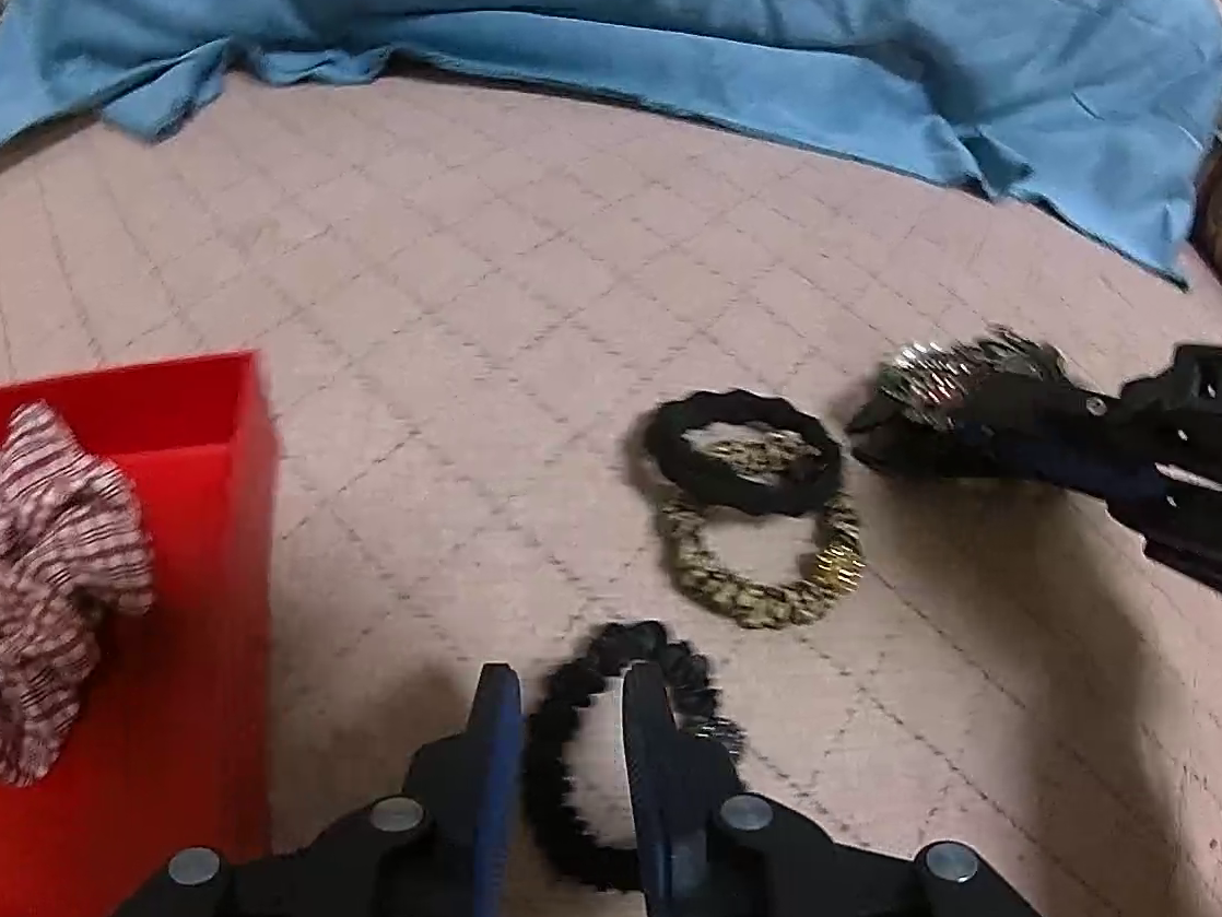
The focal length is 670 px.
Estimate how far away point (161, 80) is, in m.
0.270
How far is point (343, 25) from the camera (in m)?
0.324
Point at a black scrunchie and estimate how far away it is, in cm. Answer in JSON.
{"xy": [709, 481], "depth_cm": 16.7}
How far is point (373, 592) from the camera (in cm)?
15.7
